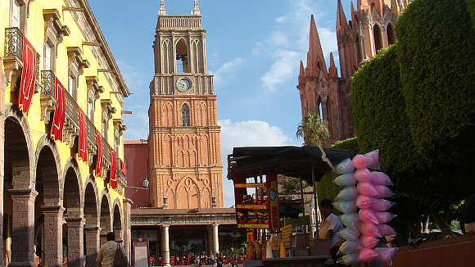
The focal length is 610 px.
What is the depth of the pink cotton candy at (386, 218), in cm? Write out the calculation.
Opposite edges: (375, 215), (396, 215)
True span ≈ 21.4 cm
Apparent span = 396 − 375 = 21 px
Distance from the camera = focal length × true span / apparent span = 610 × 21.4 / 21 = 621.6 cm
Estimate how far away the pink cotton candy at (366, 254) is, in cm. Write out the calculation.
Opposite edges: (358, 255), (377, 255)
True span ≈ 19.6 cm
Apparent span = 377 − 358 = 19 px
Distance from the camera = focal length × true span / apparent span = 610 × 19.6 / 19 = 629.3 cm
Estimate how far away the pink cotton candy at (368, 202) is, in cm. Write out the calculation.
Opposite edges: (356, 197), (377, 201)
True span ≈ 21.7 cm
Apparent span = √((377 − 356)² + (201 − 197)²) = 21 px
Distance from the camera = focal length × true span / apparent span = 610 × 21.7 / 21 = 630.3 cm
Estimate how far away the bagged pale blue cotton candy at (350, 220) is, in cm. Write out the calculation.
Opposite edges: (340, 219), (359, 219)
True span ≈ 20.0 cm
Apparent span = 359 − 340 = 19 px
Distance from the camera = focal length × true span / apparent span = 610 × 20.0 / 19 = 642.1 cm
